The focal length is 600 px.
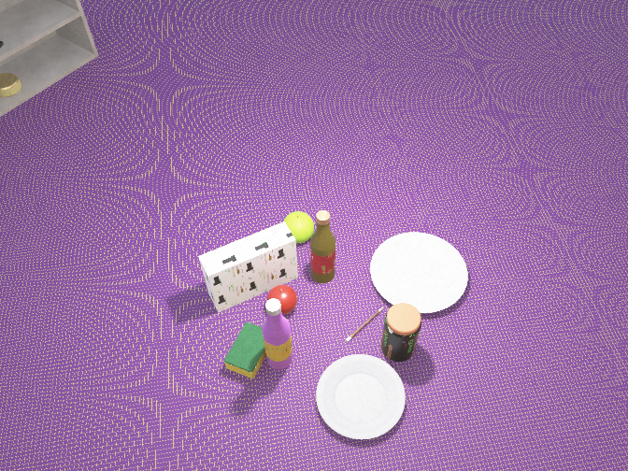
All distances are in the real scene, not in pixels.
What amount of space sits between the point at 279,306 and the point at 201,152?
2.484 ft

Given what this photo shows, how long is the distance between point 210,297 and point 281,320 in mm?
310

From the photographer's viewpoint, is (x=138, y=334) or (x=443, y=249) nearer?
(x=138, y=334)

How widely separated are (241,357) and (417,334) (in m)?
0.392

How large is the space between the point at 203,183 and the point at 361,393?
760mm

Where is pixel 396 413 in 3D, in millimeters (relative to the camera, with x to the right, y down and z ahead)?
(178, 383, 1286)

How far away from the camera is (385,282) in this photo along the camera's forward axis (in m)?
1.497

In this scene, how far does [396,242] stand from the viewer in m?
1.564

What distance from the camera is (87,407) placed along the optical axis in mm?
1325

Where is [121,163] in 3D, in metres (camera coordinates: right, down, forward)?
(-0.557, -0.210, 1.775)

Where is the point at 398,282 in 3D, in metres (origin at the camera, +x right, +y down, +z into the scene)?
(0.213, 0.119, 1.504)

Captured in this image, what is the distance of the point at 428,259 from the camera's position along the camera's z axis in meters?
1.546

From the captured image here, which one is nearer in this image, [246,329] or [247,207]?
[246,329]

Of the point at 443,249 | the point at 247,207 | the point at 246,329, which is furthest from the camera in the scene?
the point at 247,207

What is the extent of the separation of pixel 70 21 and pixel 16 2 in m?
0.197

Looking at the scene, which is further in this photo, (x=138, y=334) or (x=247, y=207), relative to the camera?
(x=247, y=207)

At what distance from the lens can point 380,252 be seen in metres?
1.542

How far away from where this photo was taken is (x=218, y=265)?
135.4cm

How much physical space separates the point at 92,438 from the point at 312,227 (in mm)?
694

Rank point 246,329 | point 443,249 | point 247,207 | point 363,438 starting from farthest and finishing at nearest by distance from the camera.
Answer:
point 247,207
point 443,249
point 246,329
point 363,438

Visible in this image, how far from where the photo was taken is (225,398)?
133.1 centimetres

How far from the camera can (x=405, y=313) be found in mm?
1294

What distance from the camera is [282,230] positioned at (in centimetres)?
141.3
